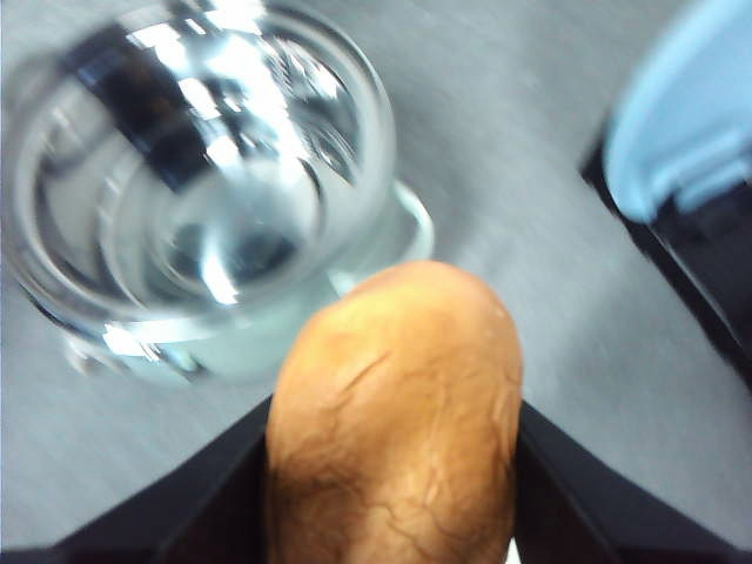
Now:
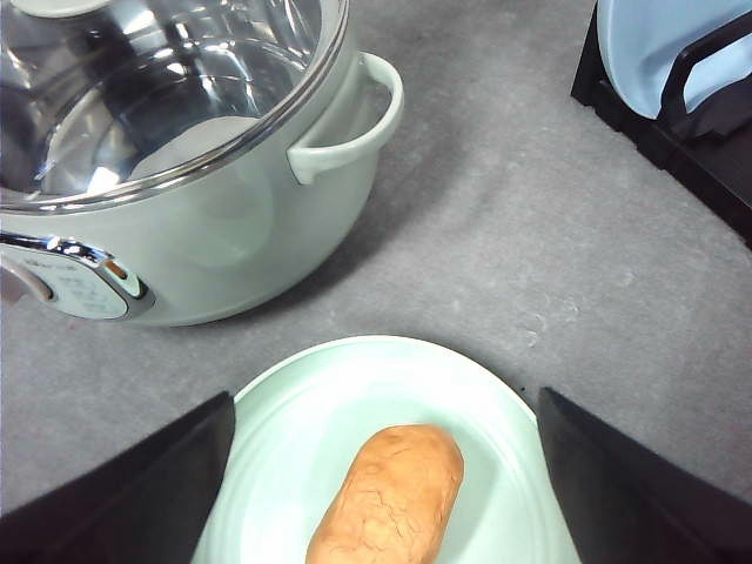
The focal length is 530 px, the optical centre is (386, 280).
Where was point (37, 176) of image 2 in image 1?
[101, 233]
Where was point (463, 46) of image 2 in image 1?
[485, 107]
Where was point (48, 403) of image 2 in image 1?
[112, 428]
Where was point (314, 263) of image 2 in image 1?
hidden
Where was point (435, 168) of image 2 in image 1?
[449, 236]
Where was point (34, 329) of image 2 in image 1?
[96, 359]
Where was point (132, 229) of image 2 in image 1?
[205, 339]
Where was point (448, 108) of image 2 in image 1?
[466, 174]
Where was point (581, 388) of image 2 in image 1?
hidden
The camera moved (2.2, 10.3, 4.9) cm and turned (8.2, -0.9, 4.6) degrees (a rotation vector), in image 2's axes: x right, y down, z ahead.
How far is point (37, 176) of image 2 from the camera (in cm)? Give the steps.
Match in image 1: (101, 233)
Lens distortion: small
Corrected for the turn = (101, 233) rotated by (-8.2, 0.9, -4.6) degrees = (112, 332)
Disparity in y = 332 - 176 = 156 px
Pixels from centre = 332 - 280 = 52 px
Depth = (focal length · move down - pixels from centre · move ahead) / disparity = (530 · 10.3 - 52 · 4.9) / 156 = (5459 - 254.8) / 156 = 5204.2 / 156 = 33.4 cm
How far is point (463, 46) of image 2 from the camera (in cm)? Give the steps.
Match in image 1: (485, 107)
Lens distortion: small
Corrected for the turn = (485, 107) rotated by (-8.2, 0.9, -4.6) degrees = (479, 180)
Disparity in y = 180 - 46 = 134 px
Pixels from centre = 180 - 280 = -100 px
Depth = (focal length · move down - pixels from centre · move ahead) / disparity = (530 · 10.3 - (-100) · 4.9) / 134 = (5459 - (-490)) / 134 = 5949 / 134 = 44.4 cm
